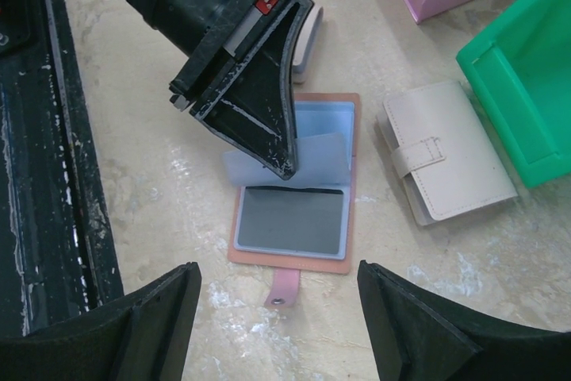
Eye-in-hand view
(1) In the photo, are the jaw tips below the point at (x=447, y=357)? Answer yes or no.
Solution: No.
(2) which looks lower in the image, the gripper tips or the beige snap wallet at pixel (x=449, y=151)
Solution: In the image, the gripper tips appear lower than the beige snap wallet at pixel (x=449, y=151).
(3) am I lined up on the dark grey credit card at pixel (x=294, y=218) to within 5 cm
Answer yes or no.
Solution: no
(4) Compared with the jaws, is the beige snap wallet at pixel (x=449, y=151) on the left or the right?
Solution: From what I can see, right.
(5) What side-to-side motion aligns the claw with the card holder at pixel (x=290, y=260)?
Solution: I'd say 1 cm to the right.
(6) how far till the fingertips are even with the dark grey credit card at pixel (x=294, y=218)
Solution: 13 cm along the approach axis.
